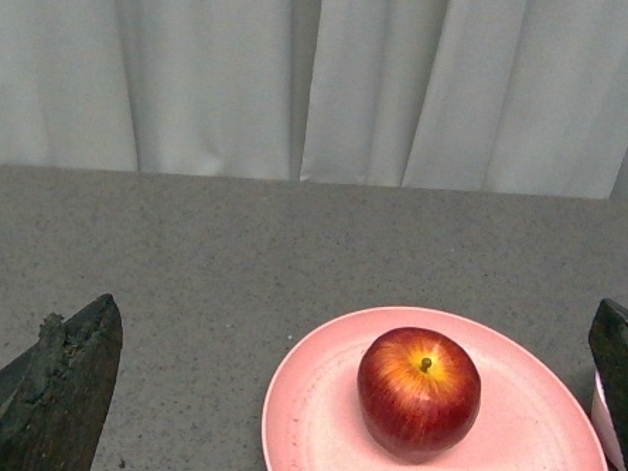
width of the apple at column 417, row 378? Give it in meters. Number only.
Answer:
0.080
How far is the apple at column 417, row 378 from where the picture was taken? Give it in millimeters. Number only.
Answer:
356
